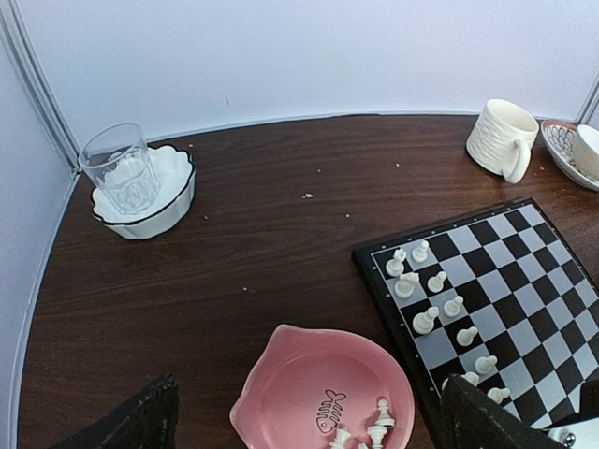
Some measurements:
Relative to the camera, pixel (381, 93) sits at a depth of 0.504 meters.
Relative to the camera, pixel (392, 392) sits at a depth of 0.226 meters.
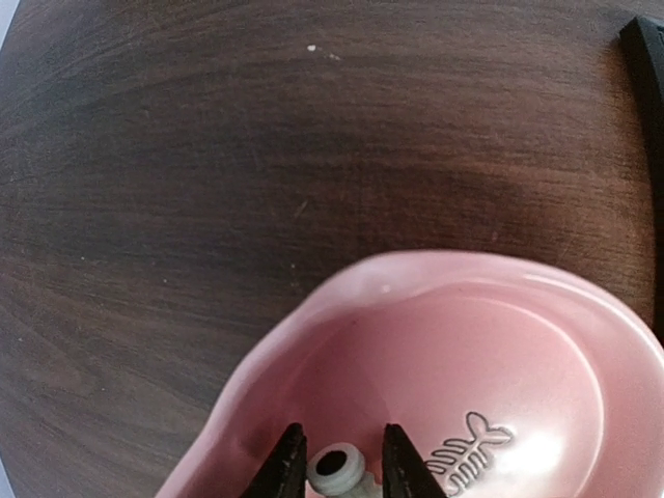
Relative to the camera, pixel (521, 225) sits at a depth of 0.095 meters.
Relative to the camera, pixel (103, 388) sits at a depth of 0.128 meters.
